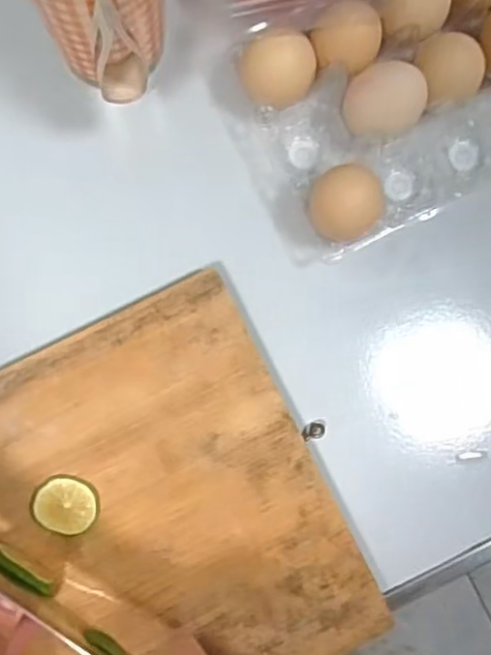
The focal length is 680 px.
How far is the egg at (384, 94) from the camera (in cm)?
40.0
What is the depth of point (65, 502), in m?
0.396
